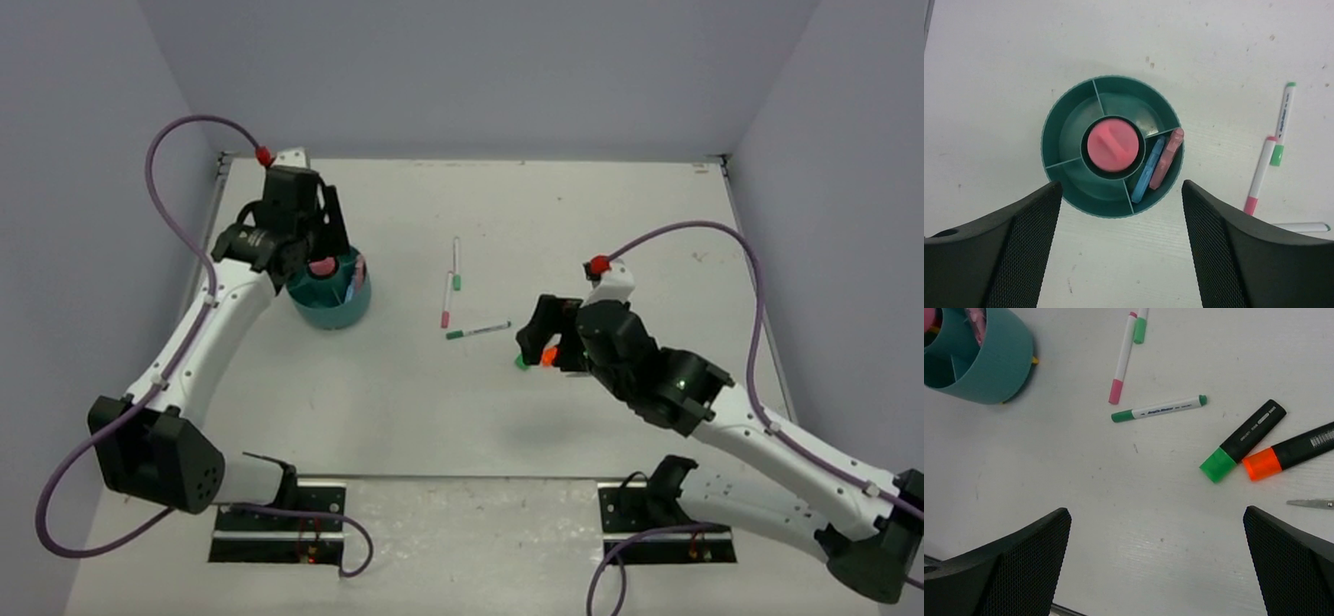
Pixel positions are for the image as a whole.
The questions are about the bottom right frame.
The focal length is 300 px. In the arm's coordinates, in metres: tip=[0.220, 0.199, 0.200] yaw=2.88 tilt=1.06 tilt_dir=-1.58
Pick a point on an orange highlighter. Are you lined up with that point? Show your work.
Orange highlighter: pixel (1299, 448)
Going straight down, the gripper lands at: (1227, 509)
Offset right in the image ≈ 0.073 m
Offset up in the image ≈ 0.059 m
Image right, in the arm's axes = (cos(yaw), sin(yaw)) = (cos(2.88), sin(2.88)) = (-0.966, 0.259)
Image up, in the arm's axes = (-sin(yaw), cos(yaw)) = (-0.259, -0.966)
Move = offset right × image right + offset up × image up = 0.073 × (-0.966, 0.259) + 0.059 × (-0.259, -0.966) = (-0.086, -0.038) m
New position = tip + move = (0.220, 0.199) + (-0.086, -0.038) = (0.134, 0.161) m
Distance to move = √((-0.086)² + (-0.038)²) = 0.094 m
Lined up (within 0.02 m)? 0.094 ≥ 0.02, so no
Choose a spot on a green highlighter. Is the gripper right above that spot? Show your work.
Green highlighter: pixel (1244, 440)
Going straight down, the gripper lands at: (1227, 509)
Offset right in the image ≈ 0.021 m
Offset up in the image ≈ 0.071 m
Image right, in the arm's axes = (cos(yaw), sin(yaw)) = (cos(2.88), sin(2.88)) = (-0.966, 0.259)
Image up, in the arm's axes = (-sin(yaw), cos(yaw)) = (-0.259, -0.966)
Move = offset right × image right + offset up × image up = 0.021 × (-0.966, 0.259) + 0.071 × (-0.259, -0.966) = (-0.039, -0.063) m
New position = tip + move = (0.220, 0.199) + (-0.039, -0.063) = (0.181, 0.136) m
Distance to move = √((-0.039)² + (-0.063)²) = 0.074 m
Lined up (within 0.02 m)? 0.074 ≥ 0.02, so no
